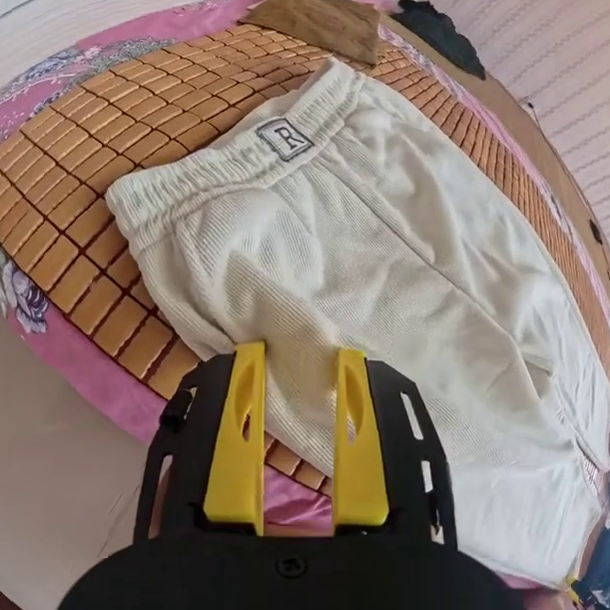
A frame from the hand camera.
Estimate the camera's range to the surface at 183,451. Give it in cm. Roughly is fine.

7 centimeters.

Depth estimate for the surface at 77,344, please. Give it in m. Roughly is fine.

0.16 meters.

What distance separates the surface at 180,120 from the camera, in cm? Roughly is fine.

Its depth is about 24 centimeters.

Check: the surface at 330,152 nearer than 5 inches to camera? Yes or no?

No.

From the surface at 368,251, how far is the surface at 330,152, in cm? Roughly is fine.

Roughly 11 centimeters.

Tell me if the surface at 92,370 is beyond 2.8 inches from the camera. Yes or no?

Yes.

